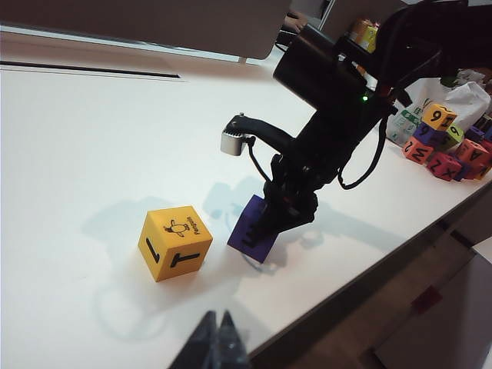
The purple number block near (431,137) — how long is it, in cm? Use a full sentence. In the real world, the longest dimension of the purple number block near (431,137) is about 7.3 cm.
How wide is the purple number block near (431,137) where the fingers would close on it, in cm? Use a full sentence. The physical width of the purple number block near (431,137) comes out to 4.7 cm.
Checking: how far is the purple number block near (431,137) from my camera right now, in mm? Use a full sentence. In this image, the depth of the purple number block near (431,137) is roughly 934 mm.
